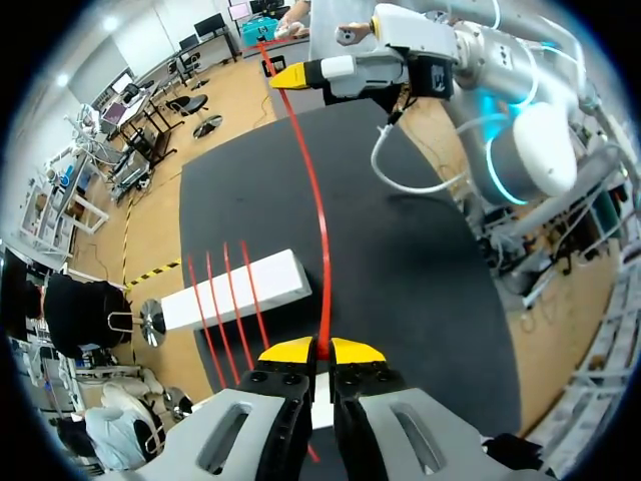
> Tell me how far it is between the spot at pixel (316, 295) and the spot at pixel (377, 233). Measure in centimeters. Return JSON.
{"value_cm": 17.6}
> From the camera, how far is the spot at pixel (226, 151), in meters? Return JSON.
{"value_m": 0.556}
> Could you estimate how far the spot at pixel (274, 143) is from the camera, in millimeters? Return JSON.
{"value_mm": 543}
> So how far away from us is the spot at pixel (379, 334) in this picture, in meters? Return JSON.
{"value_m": 0.371}
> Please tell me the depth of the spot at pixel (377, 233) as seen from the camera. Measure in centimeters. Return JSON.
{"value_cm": 43.5}
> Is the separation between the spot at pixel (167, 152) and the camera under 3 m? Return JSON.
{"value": true}
